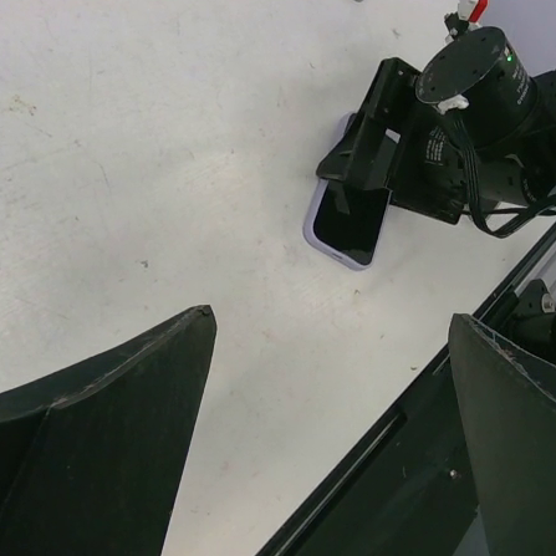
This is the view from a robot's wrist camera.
What distance lies between the phone at [343, 222] and the tips of the gripper?
Answer: 0.303m
